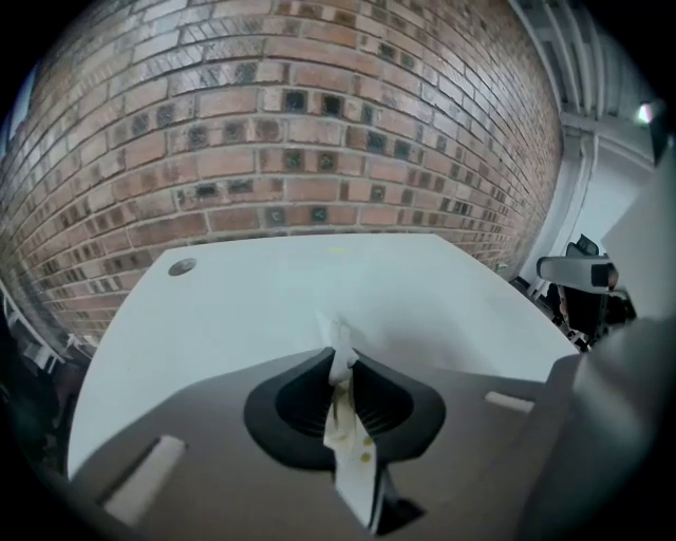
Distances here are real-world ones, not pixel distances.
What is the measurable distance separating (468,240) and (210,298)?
94.7 centimetres

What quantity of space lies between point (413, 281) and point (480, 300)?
0.455 feet

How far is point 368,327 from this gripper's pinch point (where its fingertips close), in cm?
7.8

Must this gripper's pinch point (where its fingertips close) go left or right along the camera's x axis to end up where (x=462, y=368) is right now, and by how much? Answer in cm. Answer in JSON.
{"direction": "right", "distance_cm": 13.4}

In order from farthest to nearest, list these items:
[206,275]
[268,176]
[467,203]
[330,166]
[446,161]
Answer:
[467,203], [446,161], [330,166], [268,176], [206,275]

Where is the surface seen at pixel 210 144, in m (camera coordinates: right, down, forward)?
(-0.240, -0.238, 0.205)

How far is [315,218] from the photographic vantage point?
367mm

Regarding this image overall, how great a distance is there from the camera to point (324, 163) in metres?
0.30

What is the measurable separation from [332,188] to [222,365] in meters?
0.37

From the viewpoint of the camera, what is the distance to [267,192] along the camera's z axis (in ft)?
0.98

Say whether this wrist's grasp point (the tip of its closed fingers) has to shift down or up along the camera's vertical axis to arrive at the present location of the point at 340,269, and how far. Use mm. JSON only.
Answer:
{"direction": "up", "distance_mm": 53}

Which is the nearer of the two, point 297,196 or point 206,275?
point 206,275

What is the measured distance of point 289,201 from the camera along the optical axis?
0.33 meters

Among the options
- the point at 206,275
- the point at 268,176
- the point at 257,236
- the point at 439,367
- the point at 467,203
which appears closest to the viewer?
the point at 439,367

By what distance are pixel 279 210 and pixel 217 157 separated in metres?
0.17

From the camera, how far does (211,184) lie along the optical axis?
248 mm

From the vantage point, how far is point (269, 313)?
0.18 meters

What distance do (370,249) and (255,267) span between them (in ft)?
0.77

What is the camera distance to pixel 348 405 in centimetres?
8.5

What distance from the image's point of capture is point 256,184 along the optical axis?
0.924 feet

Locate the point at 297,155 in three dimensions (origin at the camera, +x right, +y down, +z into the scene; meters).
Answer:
(-0.082, -0.231, 0.277)

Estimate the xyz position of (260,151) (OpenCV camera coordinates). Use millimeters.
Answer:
(-150, -230, 249)

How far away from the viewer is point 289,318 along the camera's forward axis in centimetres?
17.9

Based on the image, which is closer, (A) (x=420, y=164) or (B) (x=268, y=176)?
(B) (x=268, y=176)

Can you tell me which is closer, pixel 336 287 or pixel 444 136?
pixel 336 287

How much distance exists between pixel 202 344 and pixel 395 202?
19.50 inches

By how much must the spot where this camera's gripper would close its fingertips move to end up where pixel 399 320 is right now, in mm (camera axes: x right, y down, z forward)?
(72, 12, 82)
